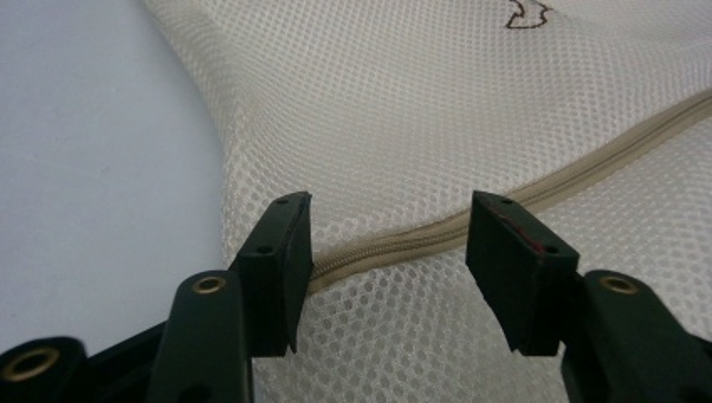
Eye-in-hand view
distance from camera to pixel 506,165 (mm)?
Answer:
146 mm
How far are pixel 665,242 and the zipper at 449,232 from each other (mm)?
Answer:
66 mm
How far does the camera sit from the zipper at 449,232 (mm)?
Answer:
115 mm
